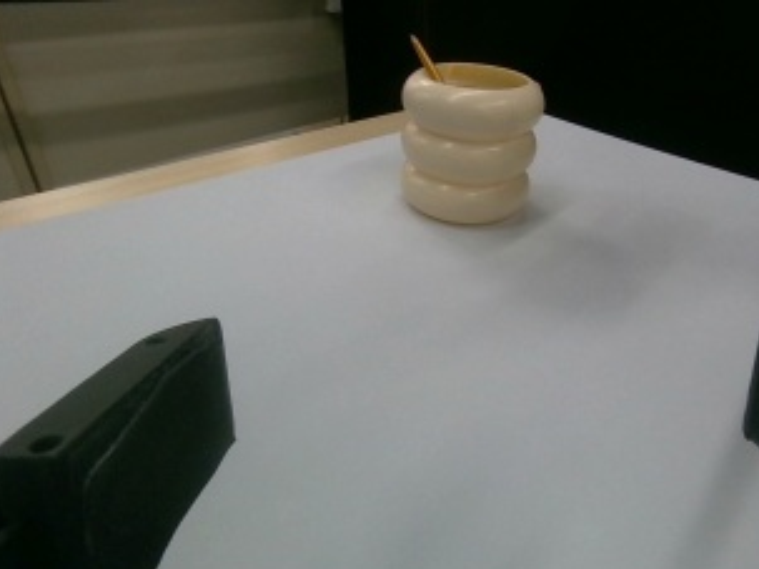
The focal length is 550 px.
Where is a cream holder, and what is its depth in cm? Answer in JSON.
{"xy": [467, 139], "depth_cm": 37.3}
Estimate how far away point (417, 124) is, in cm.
38.6
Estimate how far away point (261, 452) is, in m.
0.231
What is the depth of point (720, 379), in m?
0.290
